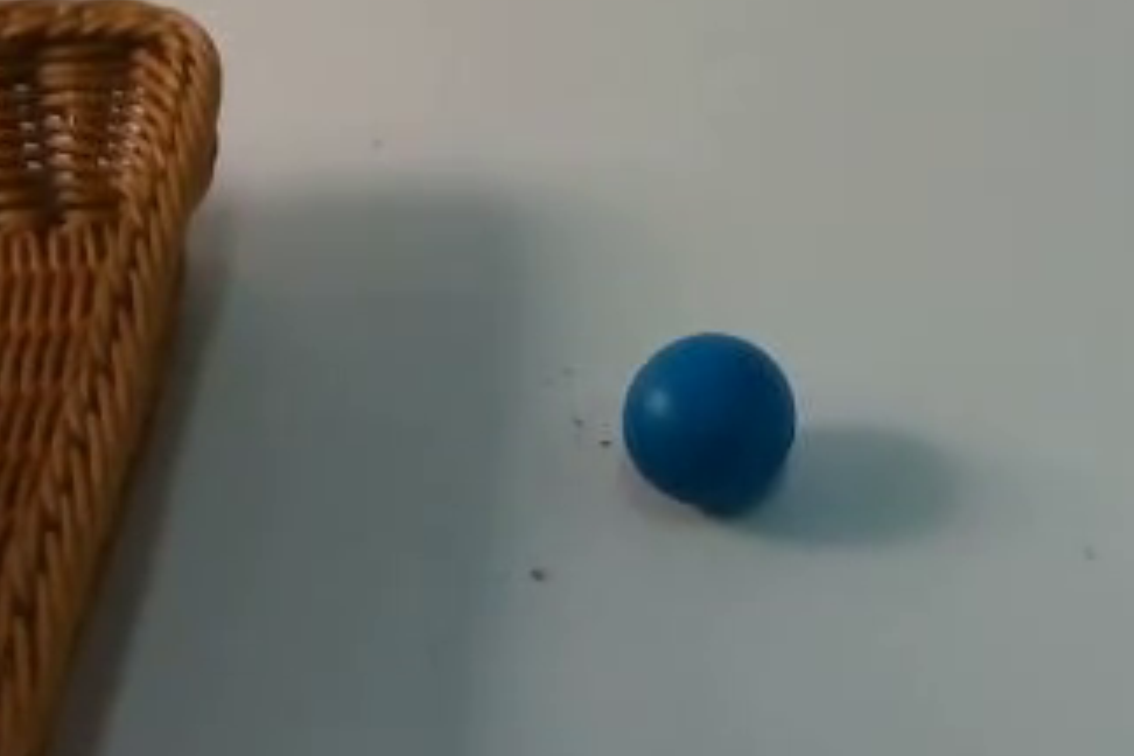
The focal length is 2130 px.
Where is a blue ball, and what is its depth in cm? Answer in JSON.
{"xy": [712, 421], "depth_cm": 49.8}
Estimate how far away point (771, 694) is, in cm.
48.7
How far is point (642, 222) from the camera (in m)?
0.60
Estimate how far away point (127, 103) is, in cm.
57.9
